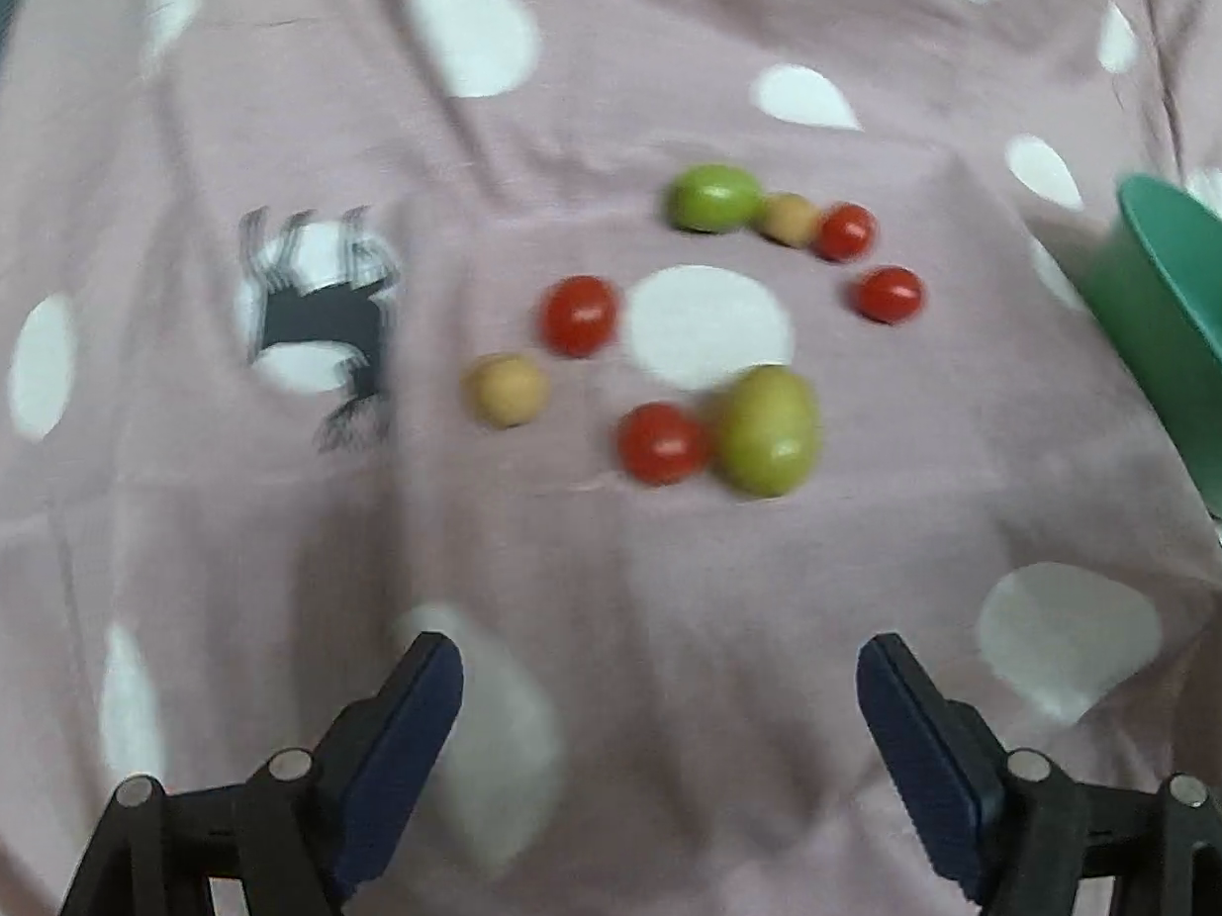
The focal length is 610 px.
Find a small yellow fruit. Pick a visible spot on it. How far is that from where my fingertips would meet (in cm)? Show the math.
Where the fingertips would meet: at (664, 640), depth ≈ 13.1 cm
Small yellow fruit: at (508, 387), depth ≈ 19.8 cm
Forward = object depth - fingertip depth = 19.8 - 13.1 = 6.7 cm
Right of the fingertips ≈ -5.3 cm
Down from the fingertips ≈ -6.7 cm
Distance = √(forward² + right² + down²) = √(6.7² + (-5.3)² + (-6.7)²) = 10.9 cm
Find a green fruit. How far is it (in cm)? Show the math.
Pixel: (766, 431)
Edge pixels: (768, 365), (768, 497)
Size in the image = 497 - 365 = 132 px
Actual size ≈ 4.4 cm
Depth = focal length · actual size / size in the image = 610 · 4.4 / 132 = 20.3 cm
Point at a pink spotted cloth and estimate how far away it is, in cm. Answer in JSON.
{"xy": [662, 891], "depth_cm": 12.1}
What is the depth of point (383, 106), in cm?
20.2
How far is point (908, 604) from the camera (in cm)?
18.5
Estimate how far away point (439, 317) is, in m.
0.19
